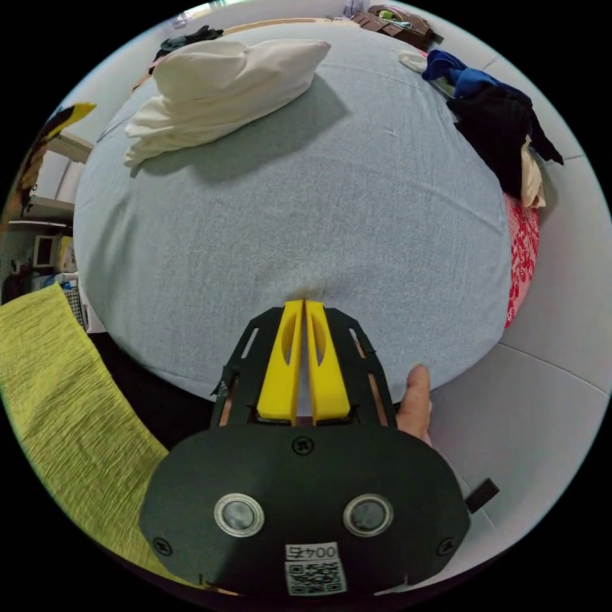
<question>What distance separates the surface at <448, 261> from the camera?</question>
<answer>0.332 m</answer>
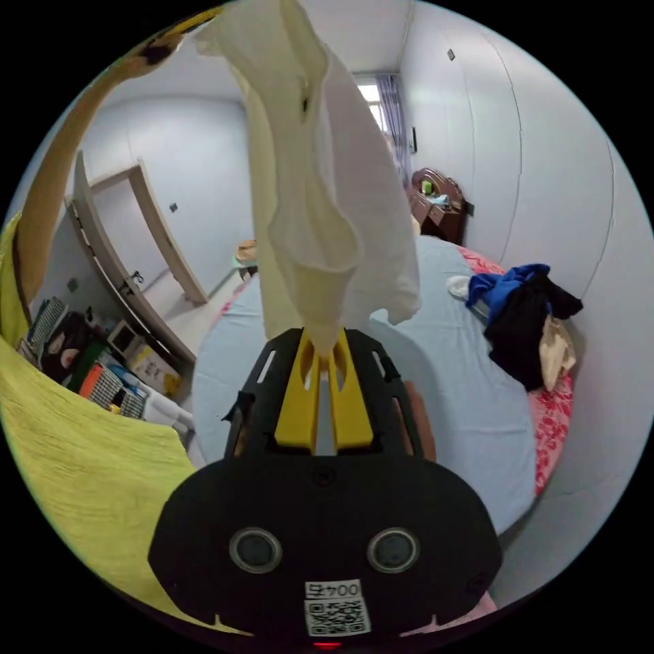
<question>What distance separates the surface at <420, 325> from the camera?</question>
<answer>0.919 m</answer>
